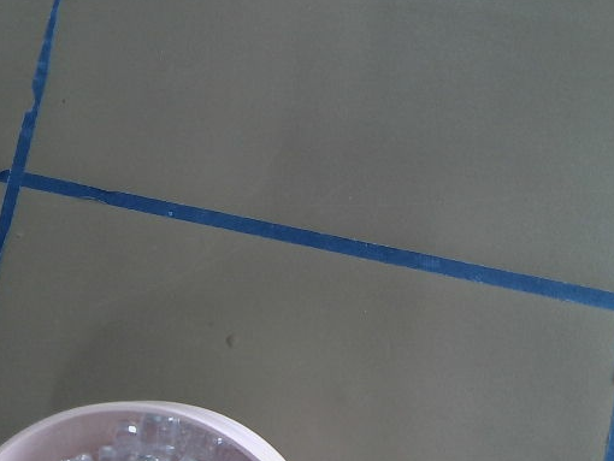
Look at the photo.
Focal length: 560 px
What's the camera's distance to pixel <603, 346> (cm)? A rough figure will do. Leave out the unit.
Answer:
32
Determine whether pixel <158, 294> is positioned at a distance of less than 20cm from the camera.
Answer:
no
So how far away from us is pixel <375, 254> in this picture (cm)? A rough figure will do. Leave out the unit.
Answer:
34
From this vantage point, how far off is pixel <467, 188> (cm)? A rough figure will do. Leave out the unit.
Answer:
34
